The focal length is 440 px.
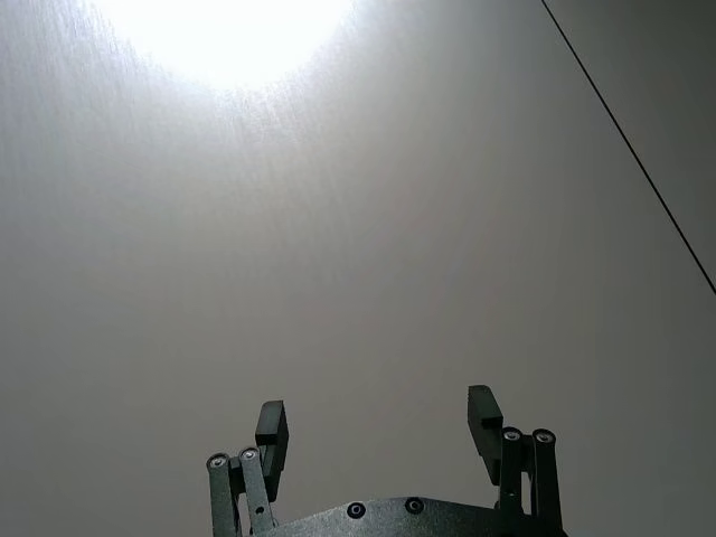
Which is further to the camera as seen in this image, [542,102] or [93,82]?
[542,102]

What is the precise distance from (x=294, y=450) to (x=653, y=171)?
1.803 feet

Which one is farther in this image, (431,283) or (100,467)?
(431,283)

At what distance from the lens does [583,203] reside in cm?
53.1

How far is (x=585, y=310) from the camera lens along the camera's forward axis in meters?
0.48

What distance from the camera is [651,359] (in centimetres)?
47.5

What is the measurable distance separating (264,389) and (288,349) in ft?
0.14

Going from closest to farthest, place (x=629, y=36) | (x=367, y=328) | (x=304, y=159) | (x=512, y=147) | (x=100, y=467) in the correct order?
(x=100, y=467) < (x=367, y=328) < (x=304, y=159) < (x=512, y=147) < (x=629, y=36)

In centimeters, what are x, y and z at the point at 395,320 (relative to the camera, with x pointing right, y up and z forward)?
(3.6, -6.0, 44.9)

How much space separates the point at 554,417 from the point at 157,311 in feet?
1.31

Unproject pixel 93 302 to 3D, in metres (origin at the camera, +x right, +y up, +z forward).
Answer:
(-0.246, -0.038, 0.404)

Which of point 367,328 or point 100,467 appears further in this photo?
point 367,328

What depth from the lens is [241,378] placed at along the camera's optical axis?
0.40 metres

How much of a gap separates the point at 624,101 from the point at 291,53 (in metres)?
0.45

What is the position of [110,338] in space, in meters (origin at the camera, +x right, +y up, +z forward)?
(-0.226, -0.069, 0.395)

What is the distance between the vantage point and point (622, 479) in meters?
0.42

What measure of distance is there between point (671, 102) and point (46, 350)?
80.2 centimetres

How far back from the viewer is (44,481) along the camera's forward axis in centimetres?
34.5

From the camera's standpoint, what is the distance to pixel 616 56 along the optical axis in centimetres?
62.0

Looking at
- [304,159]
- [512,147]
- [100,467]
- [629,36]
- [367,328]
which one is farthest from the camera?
[629,36]

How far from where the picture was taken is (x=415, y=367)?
17.14 inches

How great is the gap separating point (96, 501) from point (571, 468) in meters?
0.42

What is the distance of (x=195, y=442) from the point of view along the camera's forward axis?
1.230 feet
